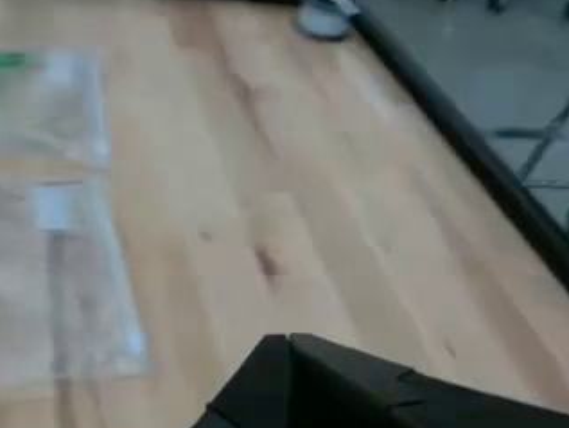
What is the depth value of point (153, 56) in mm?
~544mm
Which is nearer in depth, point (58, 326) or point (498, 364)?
point (58, 326)
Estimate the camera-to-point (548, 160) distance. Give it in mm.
~1558mm
